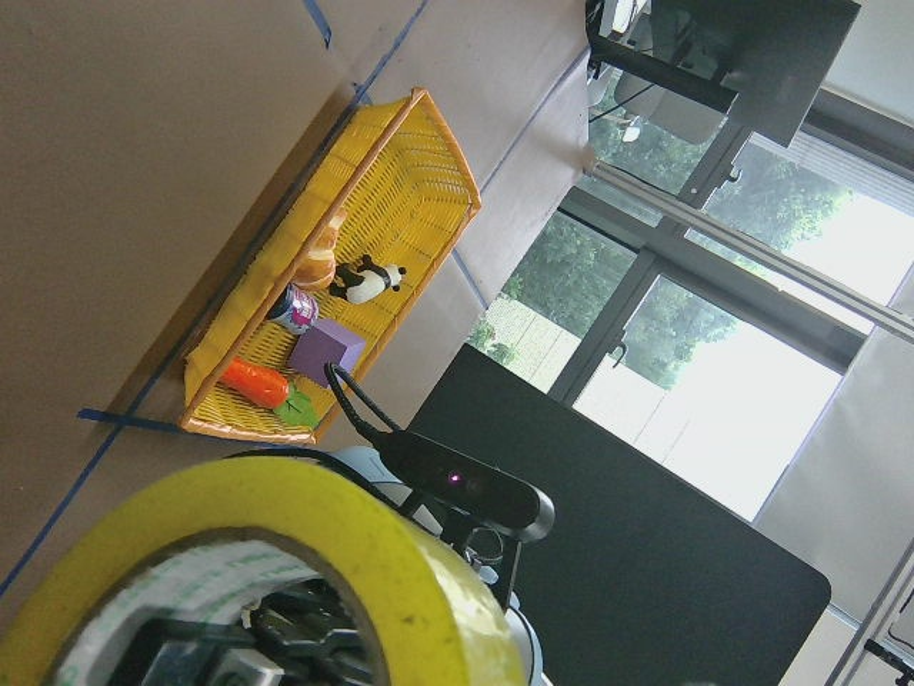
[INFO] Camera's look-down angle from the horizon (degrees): 17
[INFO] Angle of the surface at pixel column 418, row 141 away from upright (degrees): 25
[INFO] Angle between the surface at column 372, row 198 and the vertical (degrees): 89
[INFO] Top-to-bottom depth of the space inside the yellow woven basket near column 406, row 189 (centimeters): 5.9
